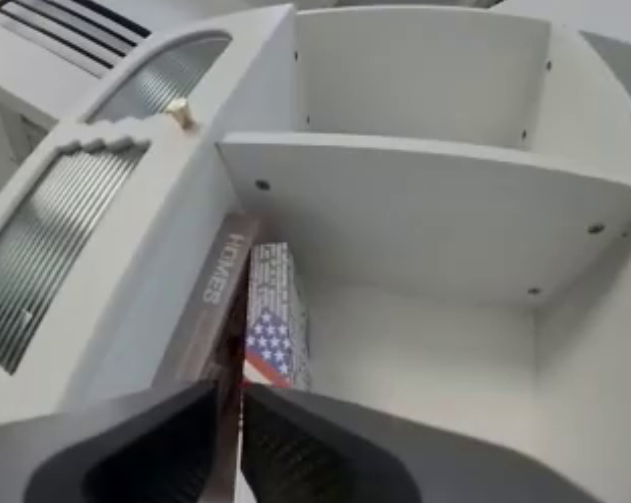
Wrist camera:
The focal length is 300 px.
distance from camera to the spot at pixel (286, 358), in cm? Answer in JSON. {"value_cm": 22.9}
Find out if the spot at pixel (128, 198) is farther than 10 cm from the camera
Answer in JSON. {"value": true}
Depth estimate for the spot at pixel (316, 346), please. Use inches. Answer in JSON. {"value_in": 15.9}
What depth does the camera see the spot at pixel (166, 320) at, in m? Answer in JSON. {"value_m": 0.224}
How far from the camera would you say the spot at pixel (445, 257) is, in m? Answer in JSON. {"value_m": 0.337}
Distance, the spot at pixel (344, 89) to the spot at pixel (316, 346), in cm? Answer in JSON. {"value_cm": 42.4}
